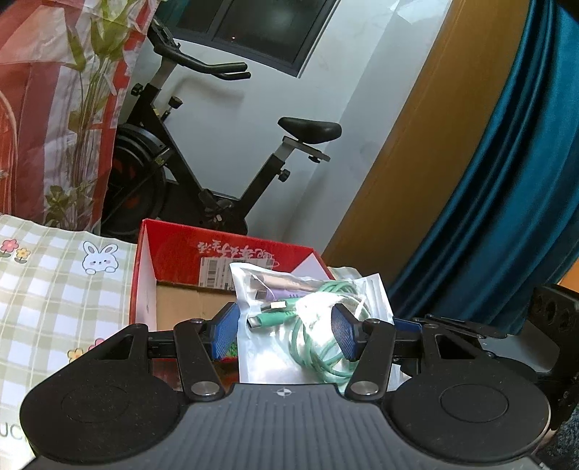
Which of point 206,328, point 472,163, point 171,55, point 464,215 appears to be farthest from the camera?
point 464,215

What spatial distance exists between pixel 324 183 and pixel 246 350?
114.0 centimetres

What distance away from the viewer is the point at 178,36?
975 mm

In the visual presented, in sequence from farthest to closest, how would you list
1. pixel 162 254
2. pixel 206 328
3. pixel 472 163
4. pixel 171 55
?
1. pixel 472 163
2. pixel 171 55
3. pixel 162 254
4. pixel 206 328

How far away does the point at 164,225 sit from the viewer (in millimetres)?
373

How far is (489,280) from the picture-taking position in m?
0.634

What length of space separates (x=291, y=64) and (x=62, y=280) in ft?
4.382

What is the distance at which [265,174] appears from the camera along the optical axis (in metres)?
1.050

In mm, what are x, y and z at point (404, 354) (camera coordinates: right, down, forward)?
(48, 44, 94)

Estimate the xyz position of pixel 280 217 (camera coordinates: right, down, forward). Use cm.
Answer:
(-2.4, -15.1, 148.0)

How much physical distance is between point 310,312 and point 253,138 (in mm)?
1226

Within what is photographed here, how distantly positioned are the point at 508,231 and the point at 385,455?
0.844 metres

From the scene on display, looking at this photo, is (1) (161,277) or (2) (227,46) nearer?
(1) (161,277)

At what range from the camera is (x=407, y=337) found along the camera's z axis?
9.6cm

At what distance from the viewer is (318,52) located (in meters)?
1.045

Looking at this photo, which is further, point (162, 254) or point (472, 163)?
point (472, 163)

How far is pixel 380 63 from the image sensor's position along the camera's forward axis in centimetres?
96.0

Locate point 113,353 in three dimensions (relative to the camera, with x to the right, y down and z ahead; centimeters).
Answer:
(-5.9, 3.7, 7.4)

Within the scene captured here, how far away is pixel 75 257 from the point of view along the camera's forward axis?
1.243 ft

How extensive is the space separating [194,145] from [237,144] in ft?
0.704

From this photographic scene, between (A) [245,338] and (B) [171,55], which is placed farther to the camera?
(B) [171,55]

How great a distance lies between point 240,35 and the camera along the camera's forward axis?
41.41 inches

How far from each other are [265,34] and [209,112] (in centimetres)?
51.3
